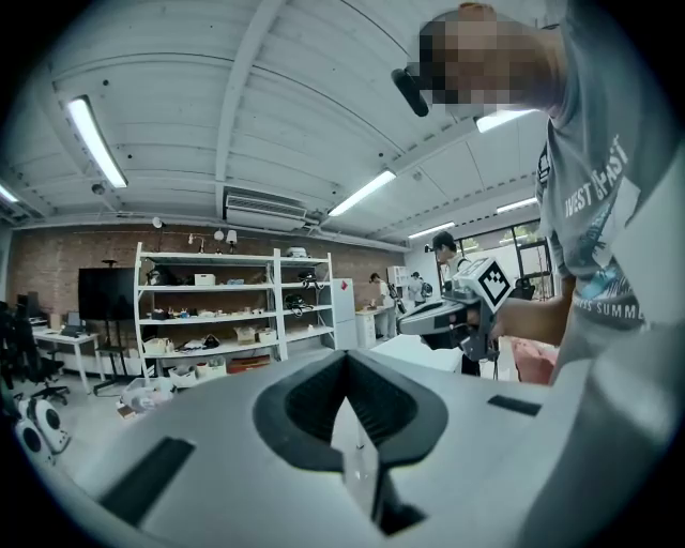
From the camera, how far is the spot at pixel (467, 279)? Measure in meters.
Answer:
I'd estimate 0.214 m.
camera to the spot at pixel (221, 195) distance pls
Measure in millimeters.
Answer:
Approximately 1778 mm.
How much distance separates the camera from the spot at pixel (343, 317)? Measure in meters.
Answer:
It's about 2.951 m away.
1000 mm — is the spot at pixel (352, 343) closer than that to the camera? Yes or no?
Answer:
No
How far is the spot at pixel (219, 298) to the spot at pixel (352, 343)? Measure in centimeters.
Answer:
Close to 252.3 cm.
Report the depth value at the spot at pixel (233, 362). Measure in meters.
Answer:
Its depth is about 1.937 m.
